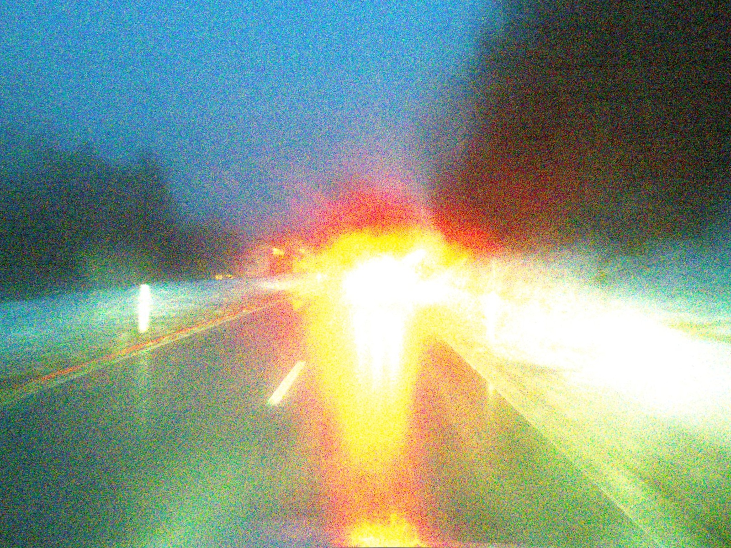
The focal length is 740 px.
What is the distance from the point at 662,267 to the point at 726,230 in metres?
1.23

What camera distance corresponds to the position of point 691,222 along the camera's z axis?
14.3 meters

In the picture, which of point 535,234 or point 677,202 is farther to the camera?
point 535,234

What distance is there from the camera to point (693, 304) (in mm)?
10159

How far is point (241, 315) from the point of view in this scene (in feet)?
72.0

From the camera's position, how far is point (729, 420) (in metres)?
6.79

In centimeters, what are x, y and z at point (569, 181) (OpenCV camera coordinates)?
(627, -273, 2252)

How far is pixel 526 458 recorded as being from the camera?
6116mm

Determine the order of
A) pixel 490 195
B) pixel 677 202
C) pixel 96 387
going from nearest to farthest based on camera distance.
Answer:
pixel 96 387, pixel 677 202, pixel 490 195

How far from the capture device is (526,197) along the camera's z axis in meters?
29.1

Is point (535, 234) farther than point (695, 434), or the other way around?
point (535, 234)

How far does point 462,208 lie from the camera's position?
52694 millimetres

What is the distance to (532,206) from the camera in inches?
1061

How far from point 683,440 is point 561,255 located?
14.6 metres

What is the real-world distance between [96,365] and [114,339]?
322cm

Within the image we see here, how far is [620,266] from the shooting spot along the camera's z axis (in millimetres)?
15536

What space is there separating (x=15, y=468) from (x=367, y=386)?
5.07 meters

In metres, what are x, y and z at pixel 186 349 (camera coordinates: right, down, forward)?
(-3.31, 1.33, 13.75)

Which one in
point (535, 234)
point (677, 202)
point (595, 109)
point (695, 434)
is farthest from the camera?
point (535, 234)

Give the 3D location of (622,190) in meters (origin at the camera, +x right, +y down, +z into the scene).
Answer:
(6.49, -2.02, 18.43)

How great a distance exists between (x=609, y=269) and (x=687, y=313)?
5601mm

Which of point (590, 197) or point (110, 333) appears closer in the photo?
point (110, 333)

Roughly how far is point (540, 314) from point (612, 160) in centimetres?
439
